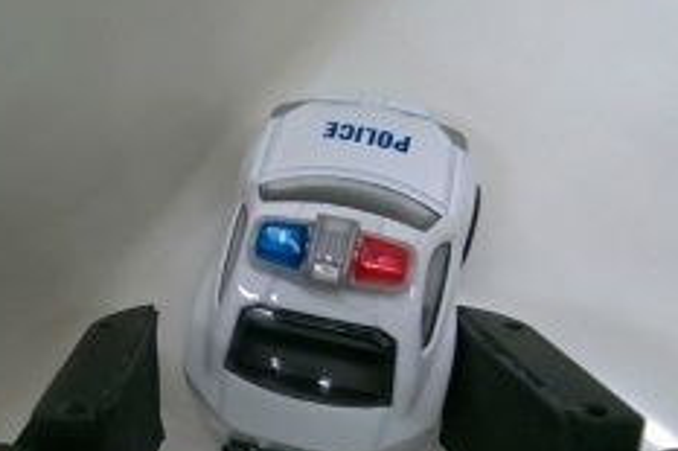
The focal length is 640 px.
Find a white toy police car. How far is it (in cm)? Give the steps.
Location: (321, 341)
Edge pixels: (216, 259), (455, 310)
Size in pixels = sqrt((455 - 216)**2 + (310 - 259)**2) = 244 px
Physical size ~ 3.4 cm
Depth = focal length * physical size / size in pixels = 640 * 3.4 / 244 = 8.9 cm
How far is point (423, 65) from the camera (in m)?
0.125
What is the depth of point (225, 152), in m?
0.123
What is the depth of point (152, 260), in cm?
12.4
